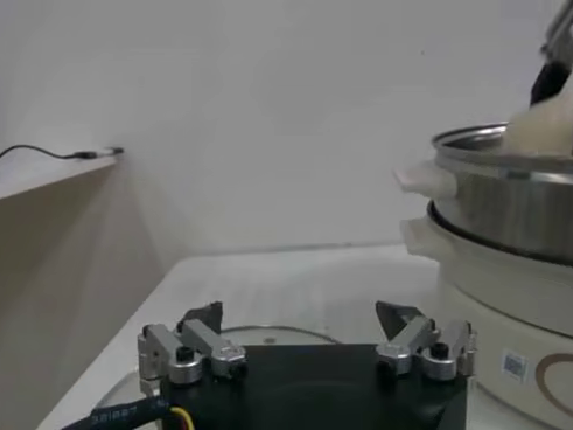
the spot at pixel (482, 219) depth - 30 cm
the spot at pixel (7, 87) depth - 69 cm
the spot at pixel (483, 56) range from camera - 61 cm
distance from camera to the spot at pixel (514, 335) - 30 cm
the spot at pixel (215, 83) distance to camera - 66 cm
